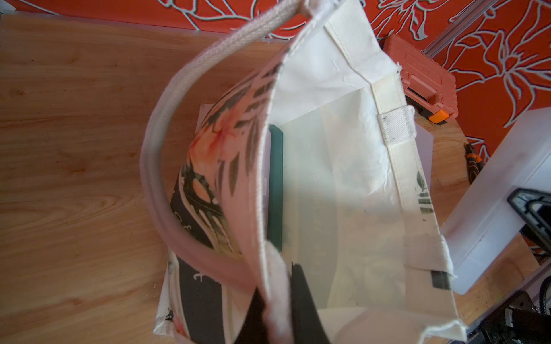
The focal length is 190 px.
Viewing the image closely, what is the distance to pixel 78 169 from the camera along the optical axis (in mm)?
287

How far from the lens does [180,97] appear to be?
0.124 m

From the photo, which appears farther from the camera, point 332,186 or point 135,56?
point 135,56

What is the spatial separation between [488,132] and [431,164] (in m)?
0.345

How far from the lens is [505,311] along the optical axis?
429 millimetres

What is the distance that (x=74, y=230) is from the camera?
0.262 meters

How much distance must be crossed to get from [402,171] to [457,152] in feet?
1.863

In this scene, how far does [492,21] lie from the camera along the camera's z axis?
1.997ft

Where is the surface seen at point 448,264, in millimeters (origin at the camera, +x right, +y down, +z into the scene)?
(155, 84, 175)

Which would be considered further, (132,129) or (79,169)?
(132,129)

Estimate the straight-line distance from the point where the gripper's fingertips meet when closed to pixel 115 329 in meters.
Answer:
0.289

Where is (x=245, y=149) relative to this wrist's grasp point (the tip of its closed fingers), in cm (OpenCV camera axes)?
(-1.4, -5.7, -1.5)

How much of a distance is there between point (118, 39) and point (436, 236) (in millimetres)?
588

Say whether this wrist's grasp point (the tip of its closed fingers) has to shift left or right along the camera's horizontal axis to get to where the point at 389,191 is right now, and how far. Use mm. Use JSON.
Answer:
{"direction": "right", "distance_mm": 124}

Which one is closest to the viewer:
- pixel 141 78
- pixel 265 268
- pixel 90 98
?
pixel 265 268

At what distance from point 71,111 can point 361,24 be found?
431 millimetres

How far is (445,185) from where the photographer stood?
1.712 ft

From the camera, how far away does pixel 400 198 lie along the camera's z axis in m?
0.212

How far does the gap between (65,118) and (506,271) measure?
3.213 feet

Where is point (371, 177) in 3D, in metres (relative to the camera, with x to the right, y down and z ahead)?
(0.107, 0.012, 0.223)

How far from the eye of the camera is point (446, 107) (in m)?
0.562

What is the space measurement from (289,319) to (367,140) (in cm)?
19.7

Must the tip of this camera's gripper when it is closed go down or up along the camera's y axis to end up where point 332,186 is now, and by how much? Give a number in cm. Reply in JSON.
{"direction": "up", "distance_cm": 2.6}

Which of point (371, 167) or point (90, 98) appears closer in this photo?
point (371, 167)

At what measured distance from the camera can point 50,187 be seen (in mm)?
270

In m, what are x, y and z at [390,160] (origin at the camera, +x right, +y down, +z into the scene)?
(0.125, -0.006, 0.215)

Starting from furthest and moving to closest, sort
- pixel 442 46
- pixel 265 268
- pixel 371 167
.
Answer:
pixel 442 46, pixel 371 167, pixel 265 268
